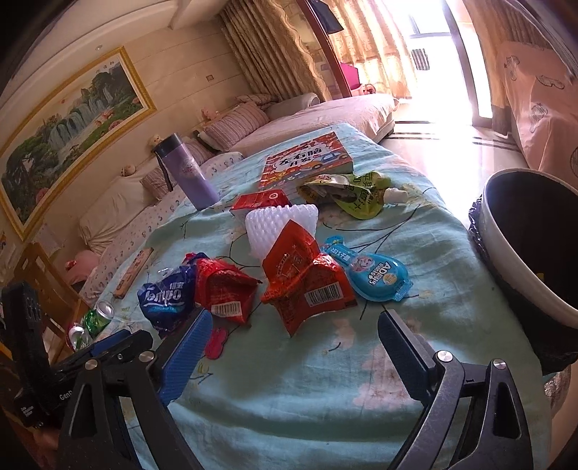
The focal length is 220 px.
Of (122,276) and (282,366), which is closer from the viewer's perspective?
(282,366)

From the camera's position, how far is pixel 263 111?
2.225m

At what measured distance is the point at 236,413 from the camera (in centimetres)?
13.7

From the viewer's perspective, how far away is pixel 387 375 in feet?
0.396

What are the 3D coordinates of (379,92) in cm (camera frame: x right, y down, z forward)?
(130.4, -236.0, 258.9)

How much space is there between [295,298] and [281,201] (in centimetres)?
14.7

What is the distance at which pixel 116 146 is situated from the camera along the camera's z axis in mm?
1545

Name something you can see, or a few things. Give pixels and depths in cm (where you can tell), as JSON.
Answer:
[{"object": "picture book", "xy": [307, 163], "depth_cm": 36.2}, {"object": "black-lined trash bin", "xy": [497, 250]}, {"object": "green pouch", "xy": [347, 195], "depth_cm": 26.8}, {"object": "white foam net", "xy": [278, 224]}, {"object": "light blue pouch", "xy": [376, 277], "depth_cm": 16.8}, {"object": "orange-red wrapper", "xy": [307, 282], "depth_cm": 16.8}]

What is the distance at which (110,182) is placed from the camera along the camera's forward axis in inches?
63.03

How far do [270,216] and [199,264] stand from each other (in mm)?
96

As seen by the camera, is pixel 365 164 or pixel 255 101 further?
pixel 255 101

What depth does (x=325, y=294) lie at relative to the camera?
0.172 m

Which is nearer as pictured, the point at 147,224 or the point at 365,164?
the point at 365,164

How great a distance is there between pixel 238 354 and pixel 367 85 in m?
3.561

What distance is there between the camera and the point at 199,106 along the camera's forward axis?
2050 millimetres

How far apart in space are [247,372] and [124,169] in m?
2.336

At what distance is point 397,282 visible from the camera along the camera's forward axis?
6.22 inches

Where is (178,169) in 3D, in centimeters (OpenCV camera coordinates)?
(-24.8, -16.9, 41.1)
